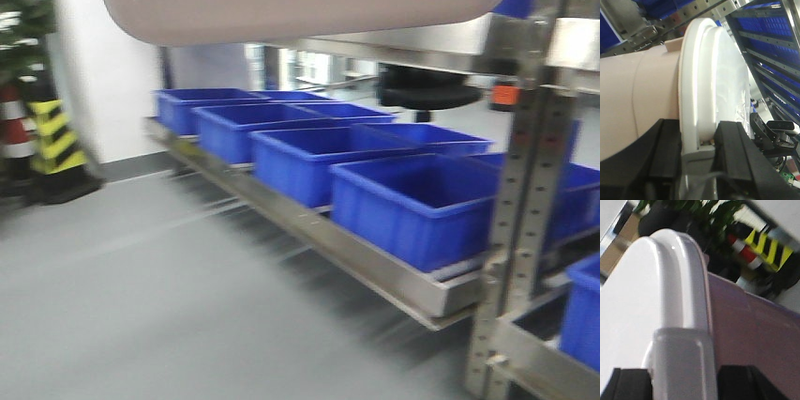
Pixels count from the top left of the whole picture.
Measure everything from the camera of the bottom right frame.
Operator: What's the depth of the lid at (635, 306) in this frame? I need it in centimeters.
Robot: 18.7 centimeters
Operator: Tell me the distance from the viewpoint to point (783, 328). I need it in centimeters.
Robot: 20.2 centimeters
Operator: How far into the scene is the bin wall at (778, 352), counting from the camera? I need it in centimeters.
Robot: 18.4 centimeters
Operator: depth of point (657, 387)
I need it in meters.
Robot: 0.098 meters
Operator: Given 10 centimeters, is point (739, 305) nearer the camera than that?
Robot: no
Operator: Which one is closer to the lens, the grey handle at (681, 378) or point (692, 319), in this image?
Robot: the grey handle at (681, 378)
